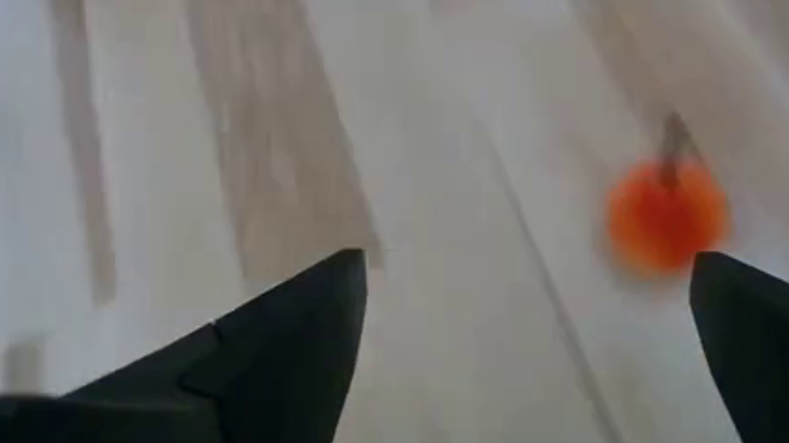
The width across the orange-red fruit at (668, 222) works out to 3.2 centimetres.
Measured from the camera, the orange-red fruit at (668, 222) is 16.9 centimetres away.
